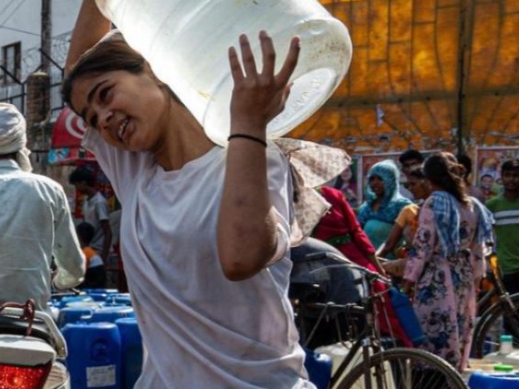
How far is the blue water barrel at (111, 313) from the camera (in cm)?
943.8
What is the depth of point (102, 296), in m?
10.516
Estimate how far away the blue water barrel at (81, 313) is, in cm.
945.3
